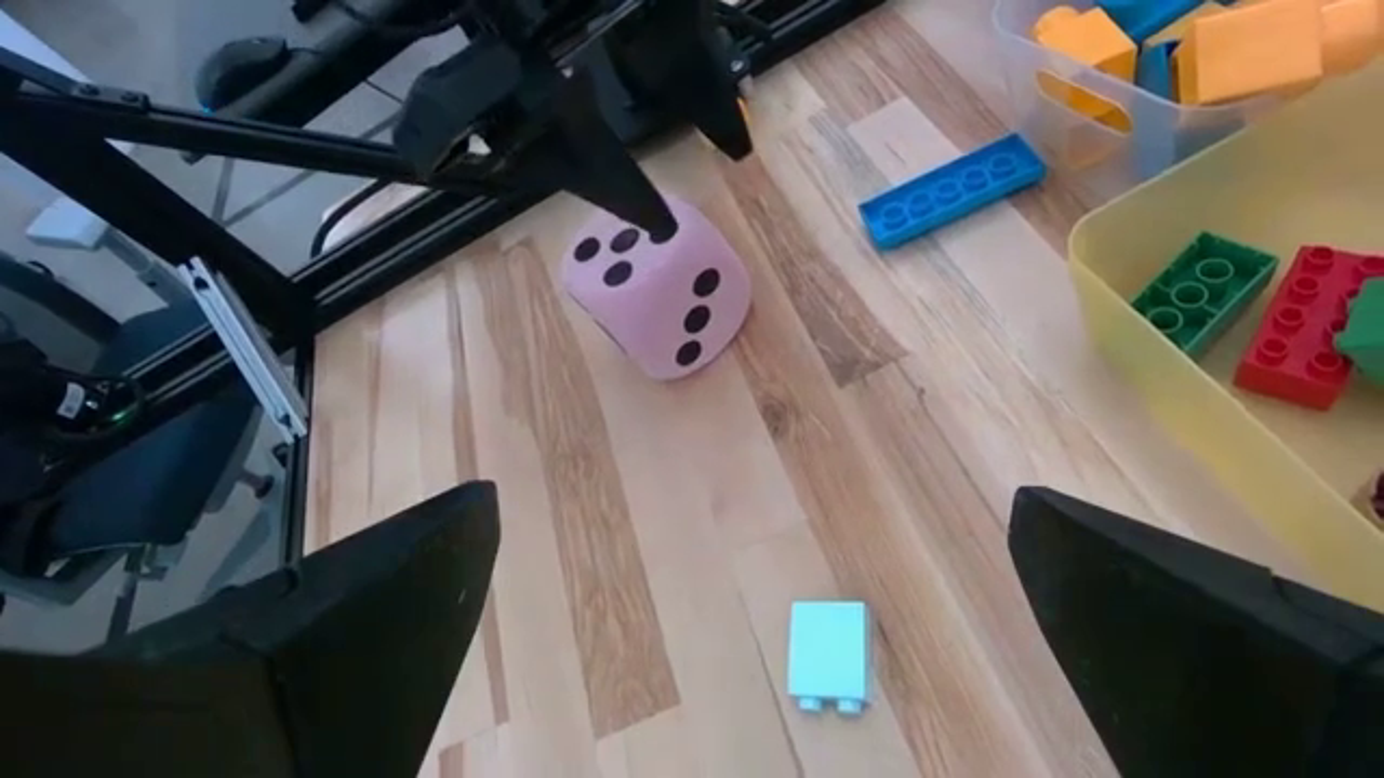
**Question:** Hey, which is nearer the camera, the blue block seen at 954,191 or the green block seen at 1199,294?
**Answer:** green block

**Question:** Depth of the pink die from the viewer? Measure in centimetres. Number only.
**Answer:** 36.5

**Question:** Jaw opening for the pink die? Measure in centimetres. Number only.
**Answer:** 10.2

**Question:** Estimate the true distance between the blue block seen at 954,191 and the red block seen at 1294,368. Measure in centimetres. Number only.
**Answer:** 18.1

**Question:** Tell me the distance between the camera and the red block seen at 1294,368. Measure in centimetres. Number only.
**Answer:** 27.4

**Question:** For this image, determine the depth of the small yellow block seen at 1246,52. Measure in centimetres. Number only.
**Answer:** 26.5

